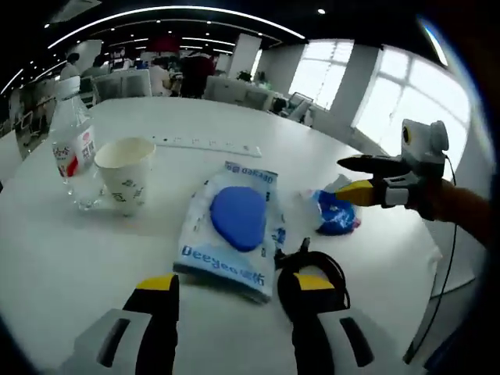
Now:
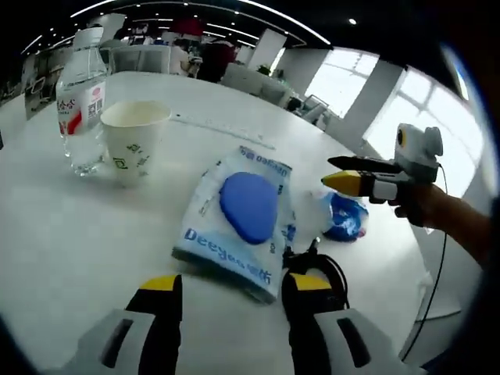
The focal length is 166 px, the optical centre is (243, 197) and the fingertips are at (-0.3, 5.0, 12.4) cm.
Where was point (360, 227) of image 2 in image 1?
[354, 218]
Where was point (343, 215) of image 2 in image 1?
[334, 209]
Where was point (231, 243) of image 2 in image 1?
[224, 253]
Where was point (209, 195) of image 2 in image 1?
[200, 214]
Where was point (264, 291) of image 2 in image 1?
[259, 292]
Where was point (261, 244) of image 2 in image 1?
[252, 251]
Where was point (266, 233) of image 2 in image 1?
[256, 239]
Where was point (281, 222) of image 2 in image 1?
[270, 227]
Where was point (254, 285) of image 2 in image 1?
[249, 288]
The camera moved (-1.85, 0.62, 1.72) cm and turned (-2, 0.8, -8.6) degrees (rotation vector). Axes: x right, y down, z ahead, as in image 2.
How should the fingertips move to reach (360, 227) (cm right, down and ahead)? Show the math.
In image 1: (354, 218)
Lens distortion: too large to triangulate
Depth by eye ≈ 24.9 cm
Right of the camera ≈ 21.9 cm
Down from the camera ≈ 5.7 cm
Offset = (right, down, depth) − fingertips = (21.9, 5.7, 24.9) − (-0.3, 5.0, 12.4) = (22.2, 0.7, 12.5) cm
Would the fingertips close on that exact spot? no
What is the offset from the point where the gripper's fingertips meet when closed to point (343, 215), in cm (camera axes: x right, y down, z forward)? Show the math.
In image 1: (334, 209)
Lens distortion: too large to triangulate
Depth by eye ≈ 24.6 cm
Right of the camera ≈ 17.1 cm
Down from the camera ≈ 3.1 cm
Offset = (right, down, depth) − fingertips = (17.1, 3.1, 24.6) − (-0.3, 5.0, 12.4) = (17.4, -1.9, 12.2) cm
Would the fingertips close on that exact spot? no
